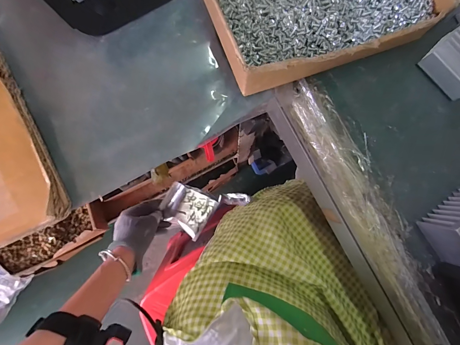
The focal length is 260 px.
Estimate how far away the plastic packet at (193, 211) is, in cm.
48.0
